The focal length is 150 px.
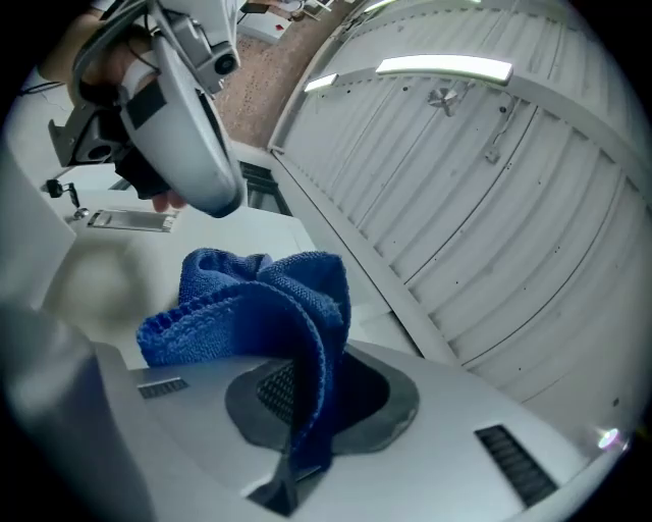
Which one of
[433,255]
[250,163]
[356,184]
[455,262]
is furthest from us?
[250,163]

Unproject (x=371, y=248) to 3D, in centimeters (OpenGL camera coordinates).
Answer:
(40.5, 11.9, -138.8)

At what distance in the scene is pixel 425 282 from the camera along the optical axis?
3.333 feet

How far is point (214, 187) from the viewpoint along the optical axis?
56mm

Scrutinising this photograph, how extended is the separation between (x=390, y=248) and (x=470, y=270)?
24.92 inches

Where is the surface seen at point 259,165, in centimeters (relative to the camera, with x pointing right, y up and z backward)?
(-166.4, 233.2, -322.9)

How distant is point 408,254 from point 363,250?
14.76 inches

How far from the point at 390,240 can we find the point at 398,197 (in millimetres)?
382

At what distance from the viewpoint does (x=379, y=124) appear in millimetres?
1347

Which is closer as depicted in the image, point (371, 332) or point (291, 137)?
point (371, 332)

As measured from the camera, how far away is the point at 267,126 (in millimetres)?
3236

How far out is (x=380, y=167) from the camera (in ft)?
4.444

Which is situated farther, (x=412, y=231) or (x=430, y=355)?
(x=412, y=231)

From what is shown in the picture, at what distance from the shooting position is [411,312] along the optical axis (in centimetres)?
93.5

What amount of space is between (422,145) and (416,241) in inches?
33.58

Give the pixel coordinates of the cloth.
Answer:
(255, 306)

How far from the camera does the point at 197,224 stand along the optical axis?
13.4cm

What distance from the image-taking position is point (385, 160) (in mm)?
1308
